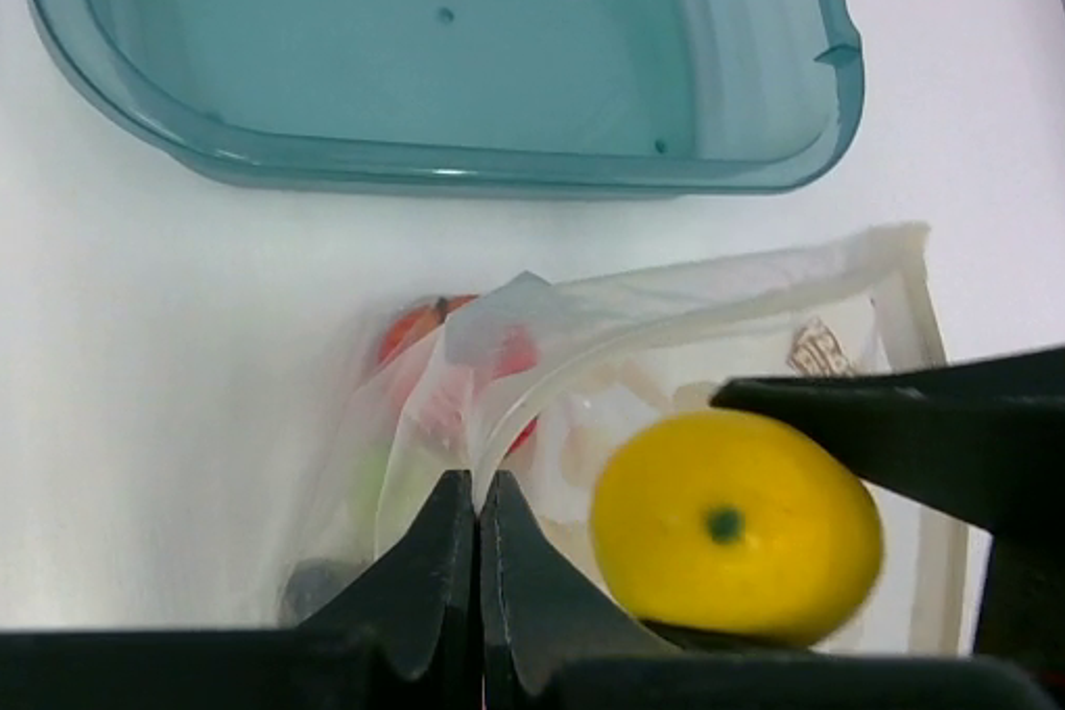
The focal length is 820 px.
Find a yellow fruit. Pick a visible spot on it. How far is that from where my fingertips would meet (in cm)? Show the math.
Where the fingertips would meet: at (477, 493), depth ≈ 14.9 cm
Yellow fruit: at (734, 527), depth ≈ 15.7 cm
Forward = object depth - fingertip depth = 15.7 - 14.9 = 0.8 cm
Right of the fingertips ≈ 4.9 cm
Down from the fingertips ≈ 0.8 cm
Straight-line distance = √(forward² + right² + down²) = √(0.8² + 4.9² + 0.8²) = 5.0 cm
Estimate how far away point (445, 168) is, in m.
0.303
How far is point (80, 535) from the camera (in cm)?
30.7
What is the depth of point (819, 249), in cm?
47.3
